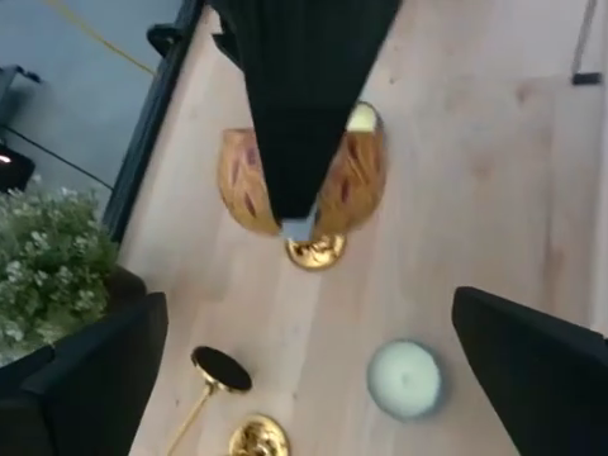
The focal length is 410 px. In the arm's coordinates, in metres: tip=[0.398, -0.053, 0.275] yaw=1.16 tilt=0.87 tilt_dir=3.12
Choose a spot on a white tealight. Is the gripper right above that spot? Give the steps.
White tealight: pixel (405, 378)
Spot straight below the gripper: (415, 382)
Gap right in the picture ≈ -0.007 m
Gap up in the picture ≈ 0.004 m
Picture right, in the arm's axes = (cos(yaw), sin(yaw)) = (cos(1.16), sin(1.16)) = (0.399, 0.917)
Picture up, in the arm's axes = (-sin(yaw), cos(yaw)) = (-0.917, 0.399)
Move = gap right × picture right + gap up × picture up = -0.007 × (0.399, 0.917) + 0.004 × (-0.917, 0.399) = (-0.006, -0.005) m
Target = tip + move = (0.398, -0.053) + (-0.006, -0.005) = (0.392, -0.058) m
Distance to move = √((-0.006)² + (-0.005)²) = 0.008 m
Lined up (within 0.02 m)? 0.008 < 0.02, so yes
